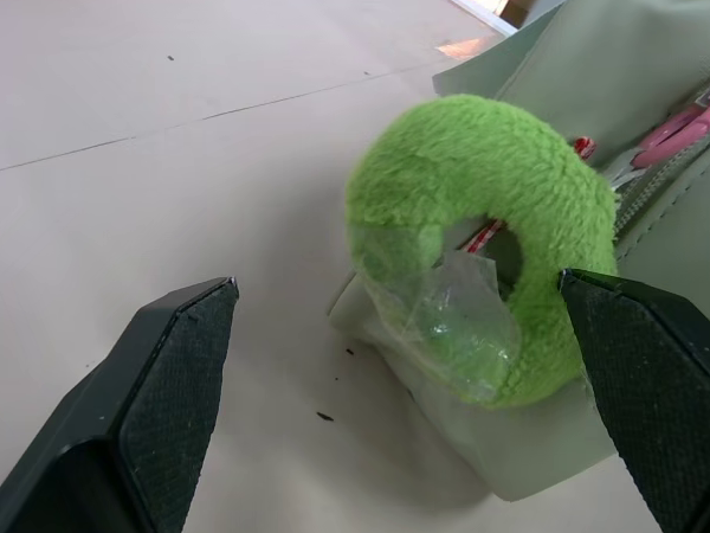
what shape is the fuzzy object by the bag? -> a ring, like a donut
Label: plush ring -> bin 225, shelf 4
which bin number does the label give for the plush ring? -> bin 225
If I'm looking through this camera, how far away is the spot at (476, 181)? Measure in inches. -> 4.1
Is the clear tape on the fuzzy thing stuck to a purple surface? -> No, the fuzzy thing it's on is green.
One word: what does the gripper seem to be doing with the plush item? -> Grasping
